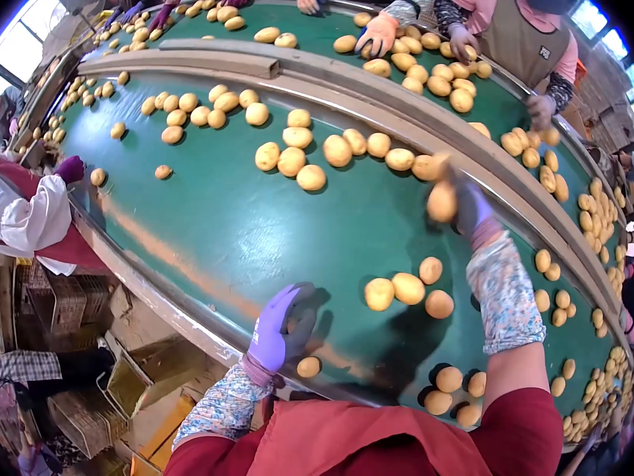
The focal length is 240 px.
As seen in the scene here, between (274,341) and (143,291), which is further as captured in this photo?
(143,291)

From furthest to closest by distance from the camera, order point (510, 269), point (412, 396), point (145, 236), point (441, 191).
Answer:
point (145, 236), point (412, 396), point (441, 191), point (510, 269)

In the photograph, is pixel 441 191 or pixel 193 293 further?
pixel 193 293

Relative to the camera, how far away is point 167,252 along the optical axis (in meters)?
0.457

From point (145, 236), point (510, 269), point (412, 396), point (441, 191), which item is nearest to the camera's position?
point (510, 269)

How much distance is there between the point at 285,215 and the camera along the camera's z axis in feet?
1.552

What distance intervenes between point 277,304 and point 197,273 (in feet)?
0.755

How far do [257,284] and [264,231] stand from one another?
4.05 inches

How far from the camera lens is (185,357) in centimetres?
86.2

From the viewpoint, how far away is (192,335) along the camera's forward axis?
0.385 m

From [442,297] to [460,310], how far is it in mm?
80

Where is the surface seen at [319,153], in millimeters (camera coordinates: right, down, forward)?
(6, -178, 493)

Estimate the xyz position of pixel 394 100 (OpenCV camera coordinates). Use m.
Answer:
(0.158, -0.278, 0.417)

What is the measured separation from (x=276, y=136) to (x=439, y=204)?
1.188 feet

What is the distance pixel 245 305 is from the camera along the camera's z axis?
0.445m

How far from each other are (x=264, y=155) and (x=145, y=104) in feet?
1.532

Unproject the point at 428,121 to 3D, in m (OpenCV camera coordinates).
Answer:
(0.227, -0.239, 0.419)

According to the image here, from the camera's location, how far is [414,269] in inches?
17.65

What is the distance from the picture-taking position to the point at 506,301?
244 millimetres

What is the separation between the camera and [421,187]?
0.471 meters

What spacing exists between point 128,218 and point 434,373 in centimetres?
79.4

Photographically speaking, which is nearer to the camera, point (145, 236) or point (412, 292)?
point (412, 292)

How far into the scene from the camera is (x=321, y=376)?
1.332 feet
